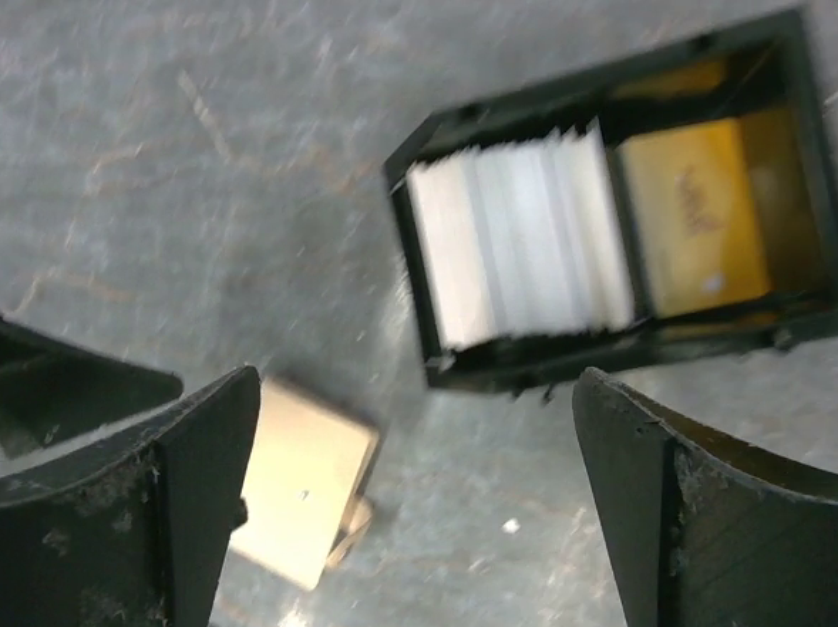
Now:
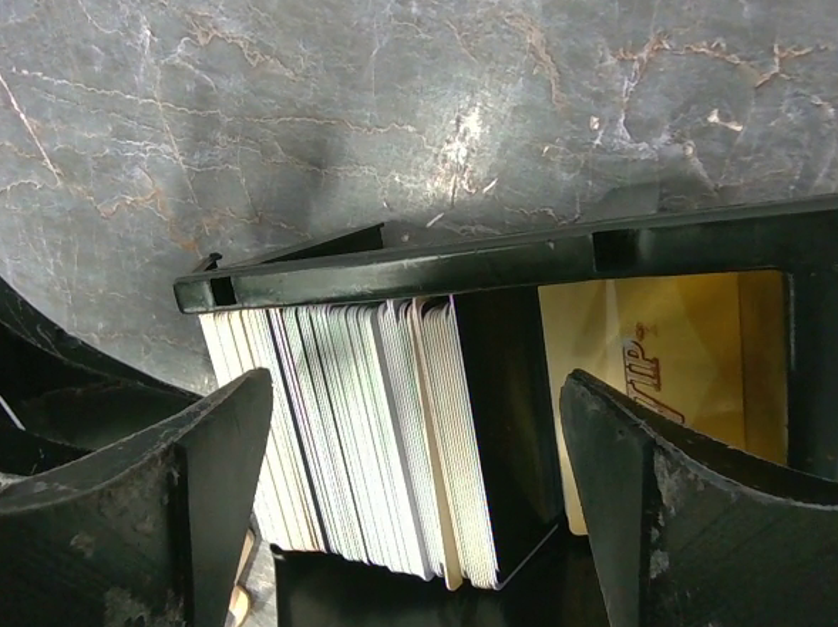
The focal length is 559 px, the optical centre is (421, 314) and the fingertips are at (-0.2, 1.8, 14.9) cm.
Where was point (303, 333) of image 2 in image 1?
[498, 163]
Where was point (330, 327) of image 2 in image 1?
[517, 156]
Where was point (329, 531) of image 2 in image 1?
[506, 309]
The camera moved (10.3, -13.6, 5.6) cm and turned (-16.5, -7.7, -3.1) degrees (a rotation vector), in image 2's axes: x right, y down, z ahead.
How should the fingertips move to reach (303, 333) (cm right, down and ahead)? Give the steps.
In image 1: (498, 163)
Lens distortion: small
Without the rotation = (498, 163) rotated by (16.5, 7.7, 3.1) degrees = (607, -31)
Shift in y = -31 - 333 = -364 px
Pixels from centre = -31 - 314 = -345 px
Depth = (focal length × move down - pixels from centre × move ahead) / shift = (559 × (-13.6) - (-345) × 5.6) / (-364) = (-7602.4 - (-1932)) / (-364) = -5670.4 / (-364) = 15.6 cm
Right of the camera = (x - centre x) × depth / focal length = (303 - 421) × 15.6 / 559 = -3.3 cm
Down from the camera = (y - centre y) × depth / focal length = (333 - 314) × 15.6 / 559 = 0.5 cm
From the fingertips = (right, down, depth) - fingertips = (-3.3, 0.5, 15.6) - (-0.2, 1.8, 14.9) = (-3.1, -1.3, 0.7) cm
Between the fingers? maybe
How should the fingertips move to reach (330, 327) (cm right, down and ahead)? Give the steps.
In image 1: (517, 156)
Lens distortion: small
Without the rotation = (517, 156) rotated by (16.5, 7.7, 3.1) degrees = (632, -41)
Shift in y = -41 - 327 = -368 px
Pixels from centre = -41 - 314 = -355 px
Depth = (focal length × move down - pixels from centre × move ahead) / shift = (559 × (-13.6) - (-355) × 5.6) / (-368) = (-7602.4 - (-1988)) / (-368) = -5614.4 / (-368) = 15.3 cm
Right of the camera = (x - centre x) × depth / focal length = (330 - 421) × 15.3 / 559 = -2.5 cm
Down from the camera = (y - centre y) × depth / focal length = (327 - 314) × 15.3 / 559 = 0.4 cm
From the fingertips = (right, down, depth) - fingertips = (-2.5, 0.4, 15.3) - (-0.2, 1.8, 14.9) = (-2.3, -1.4, 0.4) cm
Between the fingers? maybe
